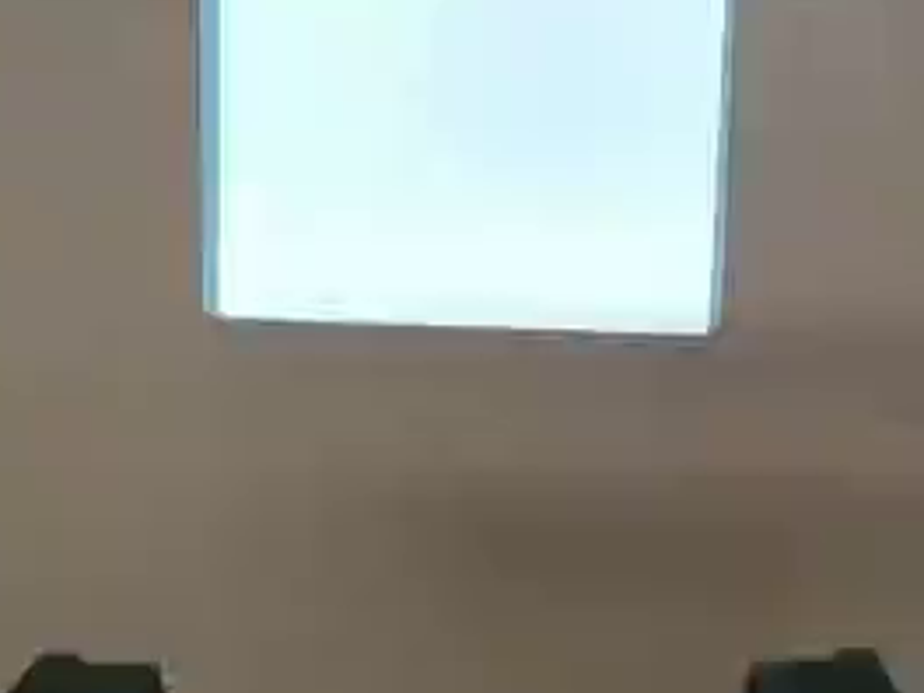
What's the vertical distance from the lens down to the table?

roughly 22.4 inches

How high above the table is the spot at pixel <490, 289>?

roughly 0.0 inches

